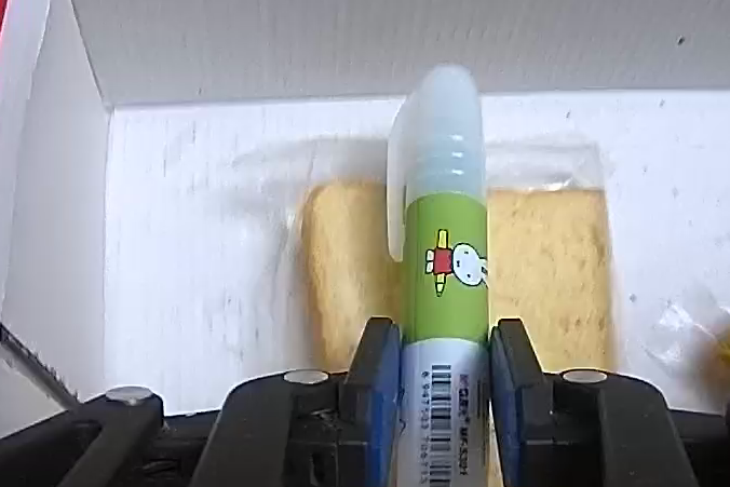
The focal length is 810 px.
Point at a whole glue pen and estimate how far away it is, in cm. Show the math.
Pixel: (436, 163)
Edge pixels: (402, 316), (488, 313)
Span in pixels = √((488 - 402)² + (316 - 313)²) = 86 px
Actual span ≈ 1.7 cm
Distance = focal length × actual span / span in pixels = 810 × 1.7 / 86 = 16.0 cm
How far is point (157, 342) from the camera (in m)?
0.20
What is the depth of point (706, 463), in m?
0.09
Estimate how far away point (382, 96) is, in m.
0.25
